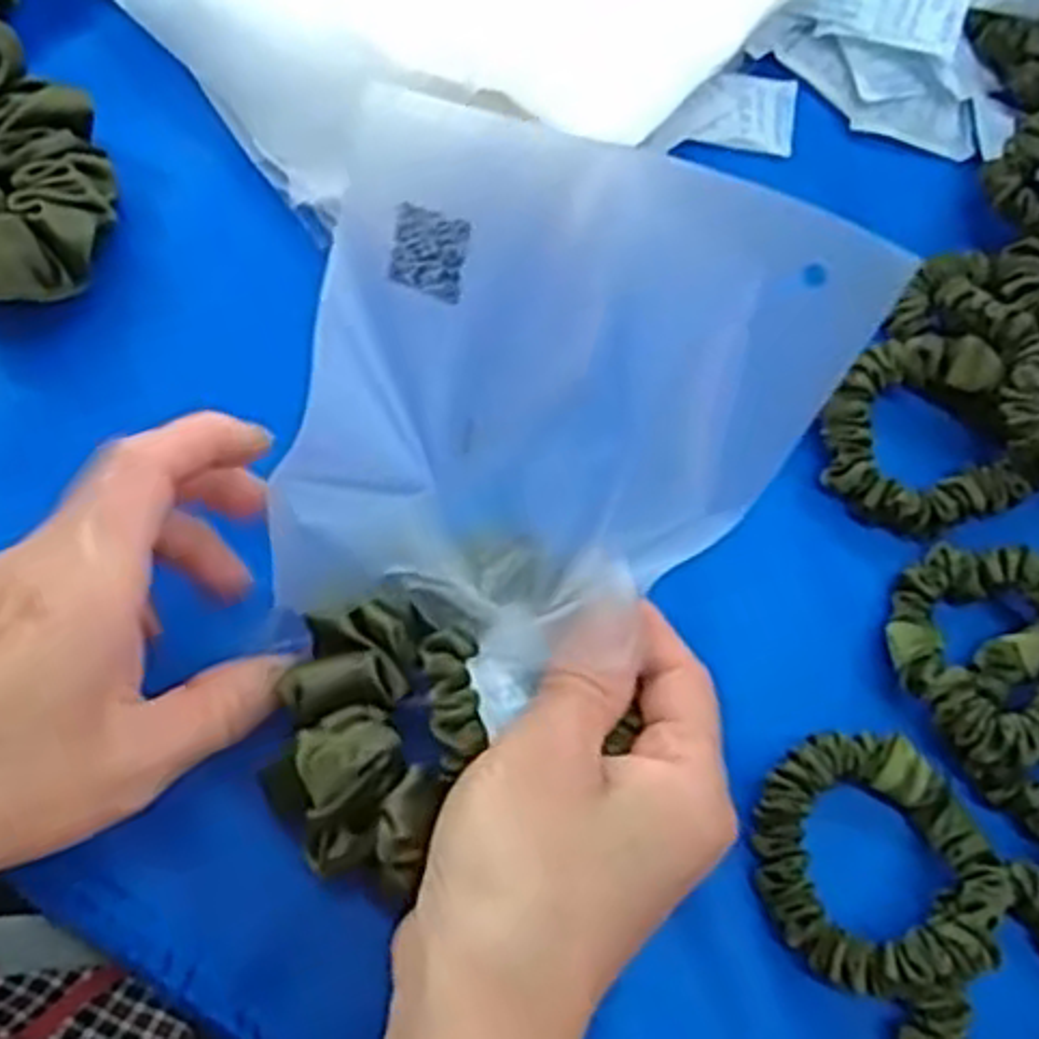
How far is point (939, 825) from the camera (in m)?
0.319
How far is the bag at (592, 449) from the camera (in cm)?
29.9
